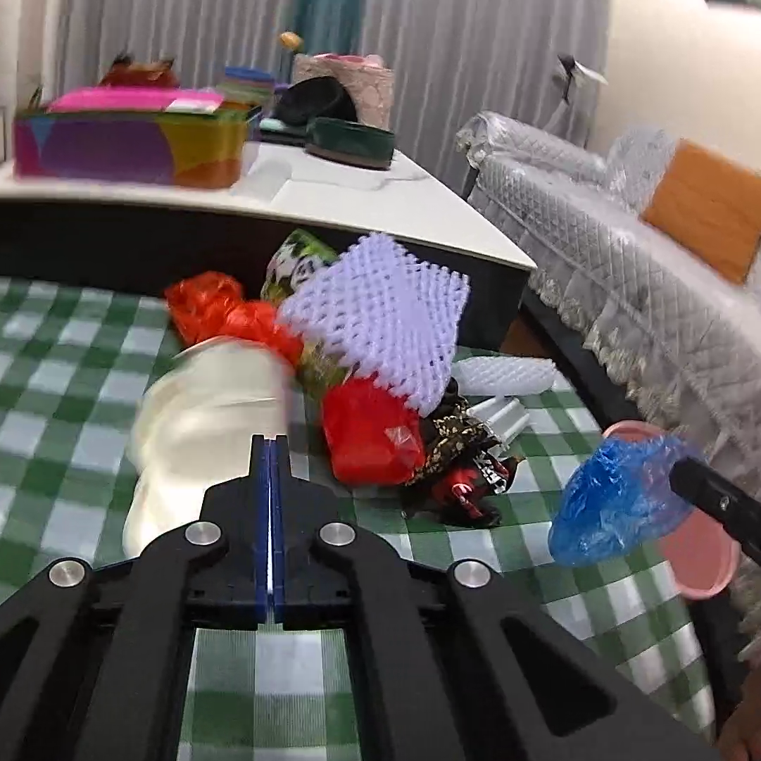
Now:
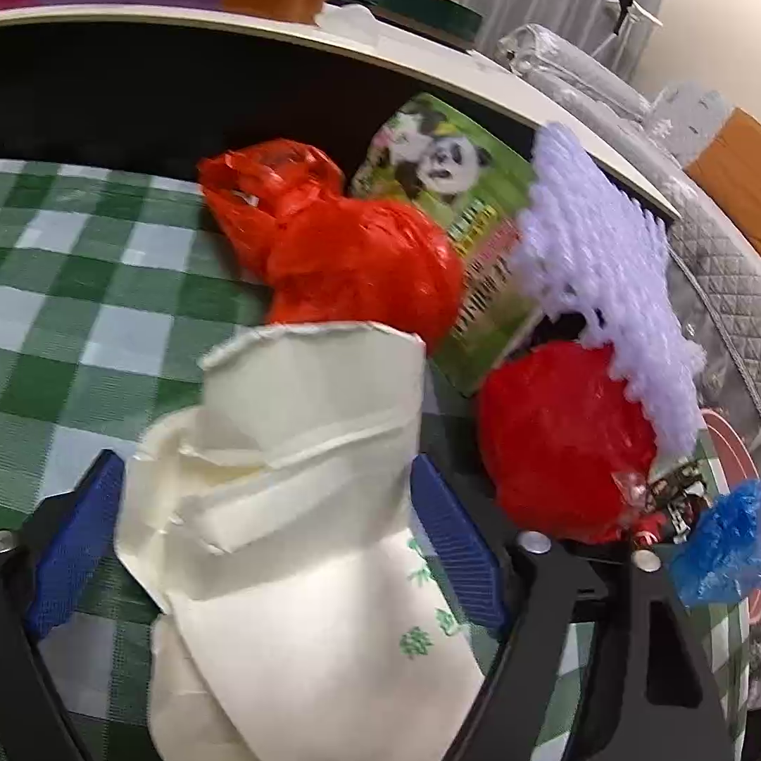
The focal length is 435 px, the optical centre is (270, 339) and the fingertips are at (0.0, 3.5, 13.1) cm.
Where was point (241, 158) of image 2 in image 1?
[187, 285]
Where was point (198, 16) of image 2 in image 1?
[157, 195]
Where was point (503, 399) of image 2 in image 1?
[329, 408]
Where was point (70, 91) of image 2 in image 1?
[84, 241]
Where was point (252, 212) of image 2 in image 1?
[192, 318]
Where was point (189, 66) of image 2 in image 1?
[155, 228]
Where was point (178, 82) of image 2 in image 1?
[149, 237]
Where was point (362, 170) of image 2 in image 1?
[263, 284]
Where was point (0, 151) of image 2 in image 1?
[36, 272]
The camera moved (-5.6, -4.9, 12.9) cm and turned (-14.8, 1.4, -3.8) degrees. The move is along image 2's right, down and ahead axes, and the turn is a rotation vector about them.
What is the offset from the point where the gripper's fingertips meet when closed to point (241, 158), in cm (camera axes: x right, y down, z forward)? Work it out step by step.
In image 1: (187, 285)
Lens distortion: small
With the camera's turn undone = (187, 285) rotated by (14.8, -1.4, 3.8) degrees = (178, 157)
Shift in x = 178 - 241 = -63 px
Pixels from centre = 178 - 270 = -92 px
Depth = (focal length * move right - pixels from centre * move ahead) / shift = (435 * (-5.6) - (-92) * 12.9) / (-63) = (-2436 - (-1186.8)) / (-63) = -1249.2 / (-63) = 19.8 cm
Right of the camera: about -1.4 cm
Down from the camera: about -8.8 cm
From the fingertips = (right, down, depth) - fingertips = (-1.4, -8.8, 19.8) - (0.0, 3.5, 13.1) = (-1.4, -12.3, 6.7) cm
Is that point where the fingertips would close? no
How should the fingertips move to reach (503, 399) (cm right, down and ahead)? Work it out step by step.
In image 1: (329, 408)
Lens distortion: too large to triangulate
Depth by eye: about 14.5 cm
Right of the camera: about 8.7 cm
Down from the camera: about 2.2 cm
From the fingertips = (right, down, depth) - fingertips = (8.7, 2.2, 14.5) - (0.0, 3.5, 13.1) = (8.7, -1.3, 1.4) cm
Is that point where the fingertips would close? no
